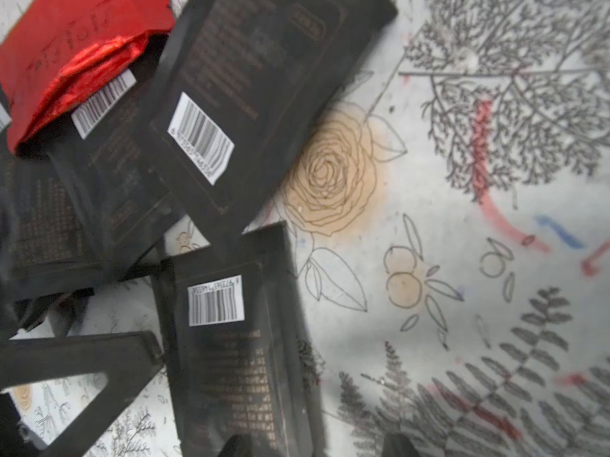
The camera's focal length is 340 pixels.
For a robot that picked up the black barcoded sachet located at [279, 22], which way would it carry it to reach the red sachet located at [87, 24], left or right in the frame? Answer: left
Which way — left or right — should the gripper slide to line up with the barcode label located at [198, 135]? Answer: left
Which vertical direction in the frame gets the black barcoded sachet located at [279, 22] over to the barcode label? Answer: down
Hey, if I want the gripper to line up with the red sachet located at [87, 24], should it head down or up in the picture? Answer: up
